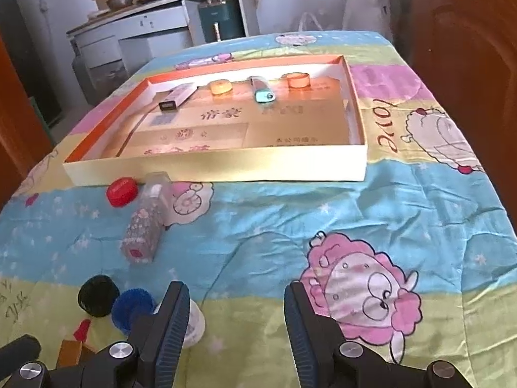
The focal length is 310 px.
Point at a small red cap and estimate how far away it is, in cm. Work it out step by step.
Location: (122, 190)
Edge pixels: (108, 200), (136, 182)
Apparent span = sqrt((136 - 108)**2 + (200 - 182)**2) = 33 px
True span ~ 3.1 cm
Depth = focal length * true span / apparent span = 310 * 3.1 / 33 = 29.1 cm
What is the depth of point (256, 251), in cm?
20.6
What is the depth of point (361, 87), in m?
0.36
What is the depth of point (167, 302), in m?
0.10
